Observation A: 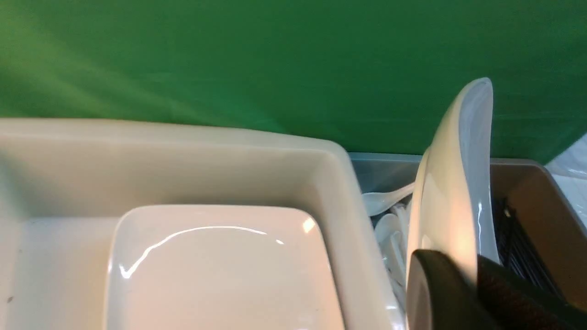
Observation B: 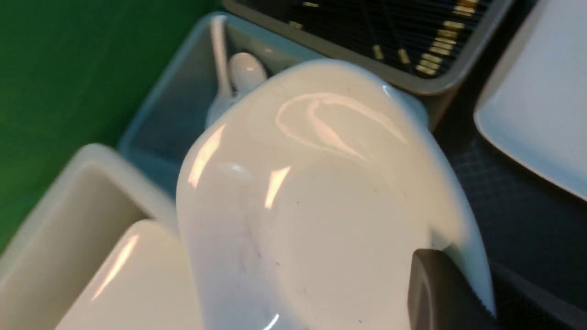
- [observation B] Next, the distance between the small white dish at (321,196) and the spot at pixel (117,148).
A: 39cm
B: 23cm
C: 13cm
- A
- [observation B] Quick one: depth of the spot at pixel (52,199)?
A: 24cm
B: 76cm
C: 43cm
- C
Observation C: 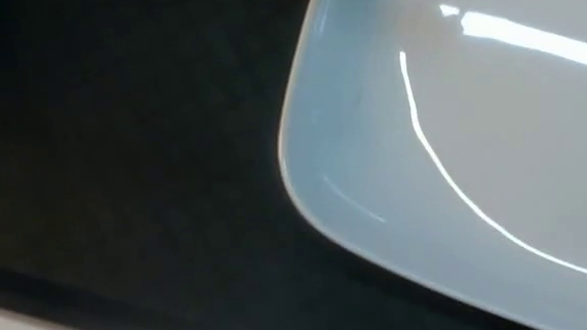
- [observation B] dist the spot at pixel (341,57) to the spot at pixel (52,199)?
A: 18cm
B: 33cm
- B
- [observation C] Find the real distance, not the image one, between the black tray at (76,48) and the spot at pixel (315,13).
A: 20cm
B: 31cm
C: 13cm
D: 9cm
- D
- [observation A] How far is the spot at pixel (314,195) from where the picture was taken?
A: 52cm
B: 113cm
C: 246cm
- A
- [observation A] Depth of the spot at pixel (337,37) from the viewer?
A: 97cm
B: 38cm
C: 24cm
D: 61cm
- B
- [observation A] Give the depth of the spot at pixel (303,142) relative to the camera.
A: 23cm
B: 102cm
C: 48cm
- C
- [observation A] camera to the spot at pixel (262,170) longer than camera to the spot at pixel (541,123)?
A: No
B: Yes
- A
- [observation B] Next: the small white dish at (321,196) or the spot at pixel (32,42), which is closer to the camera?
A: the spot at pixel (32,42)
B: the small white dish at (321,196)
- B
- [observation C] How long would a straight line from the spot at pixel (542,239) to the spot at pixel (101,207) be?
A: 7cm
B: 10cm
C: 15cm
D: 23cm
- C
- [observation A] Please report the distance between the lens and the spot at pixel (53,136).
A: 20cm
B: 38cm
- B
